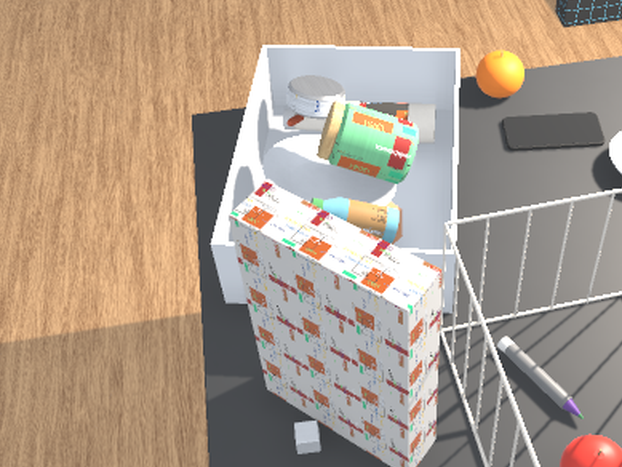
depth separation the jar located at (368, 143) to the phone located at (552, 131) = 0.20 meters
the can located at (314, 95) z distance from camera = 1.29 meters
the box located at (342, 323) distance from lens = 0.86 meters
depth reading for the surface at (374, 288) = 0.79 meters
